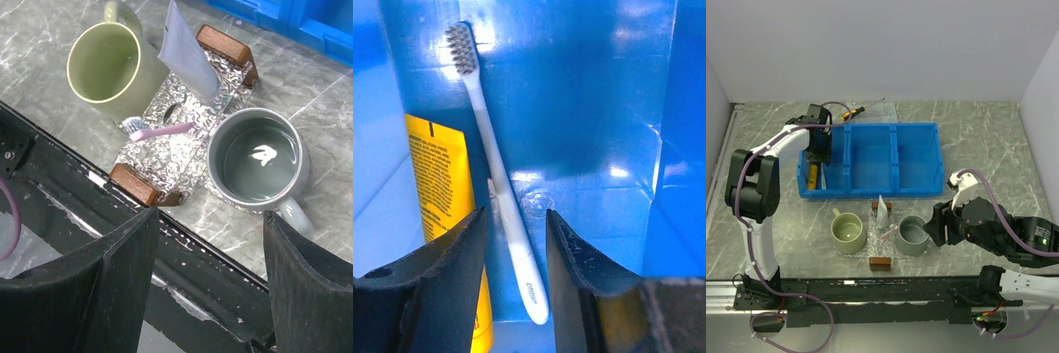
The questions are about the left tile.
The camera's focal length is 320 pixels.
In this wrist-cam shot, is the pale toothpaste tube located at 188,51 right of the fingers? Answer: Nope
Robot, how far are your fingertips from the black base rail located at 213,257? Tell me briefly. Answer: The distance from the fingertips to the black base rail located at 213,257 is 24.7 centimetres.
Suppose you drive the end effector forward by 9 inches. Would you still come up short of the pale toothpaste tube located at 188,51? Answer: Nope
